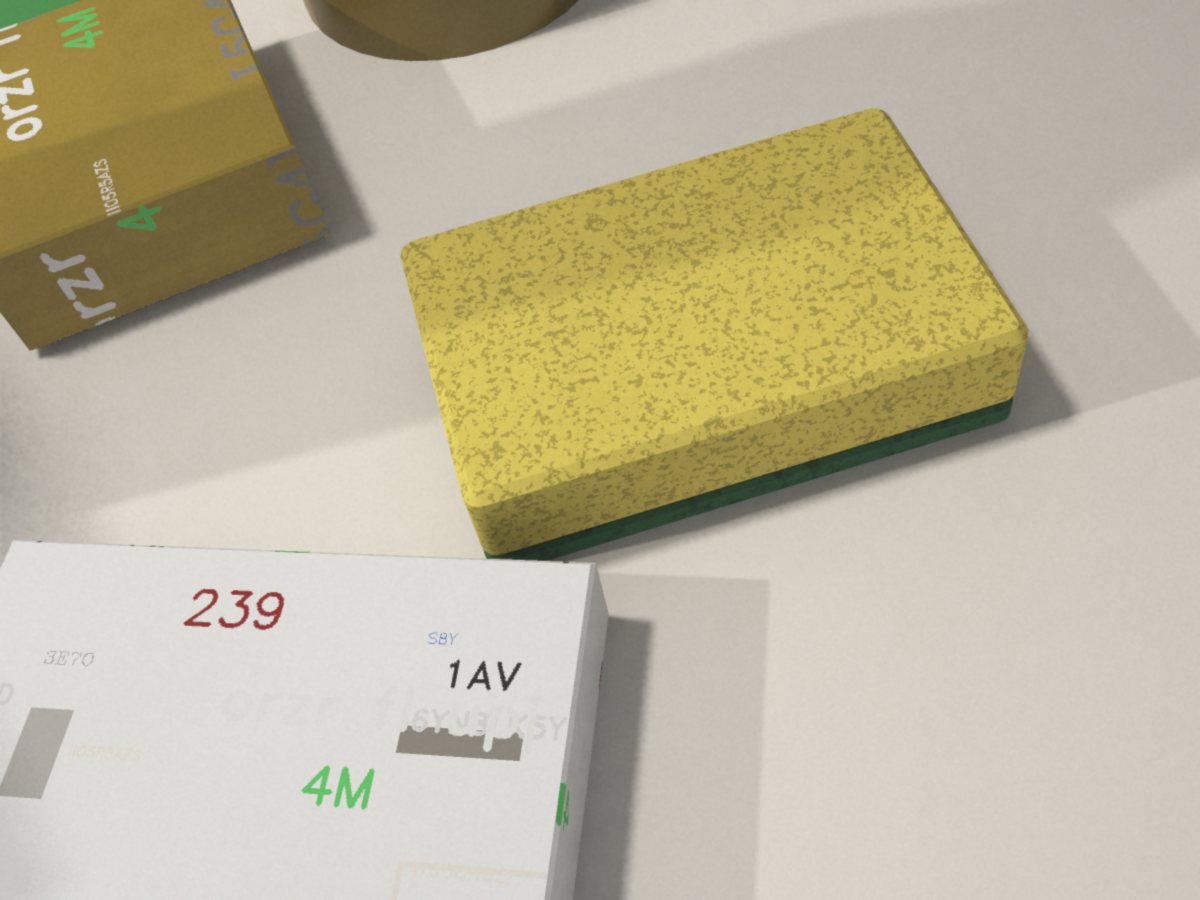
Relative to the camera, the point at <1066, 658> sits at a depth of 9 inches.
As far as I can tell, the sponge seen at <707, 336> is 9 inches from the camera.
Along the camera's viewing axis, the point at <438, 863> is 8 inches out.
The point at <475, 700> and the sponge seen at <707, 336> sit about 3 inches from each other.
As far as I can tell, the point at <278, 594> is 9 inches from the camera.
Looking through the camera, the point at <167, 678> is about 9 inches away.
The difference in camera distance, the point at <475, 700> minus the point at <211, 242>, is -3 inches.
